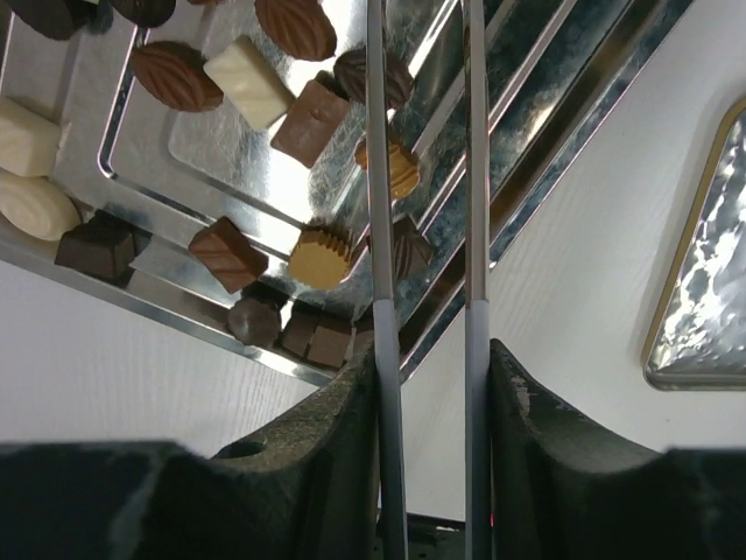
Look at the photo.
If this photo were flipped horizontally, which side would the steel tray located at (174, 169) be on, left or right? Right.
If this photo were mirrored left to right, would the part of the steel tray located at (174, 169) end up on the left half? No.
